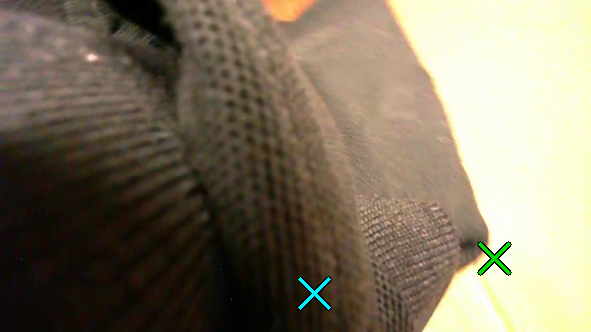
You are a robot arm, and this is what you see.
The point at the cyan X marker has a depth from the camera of 56 mm.
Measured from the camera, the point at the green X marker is 371 mm away.
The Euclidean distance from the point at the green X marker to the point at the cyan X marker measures 409 mm.
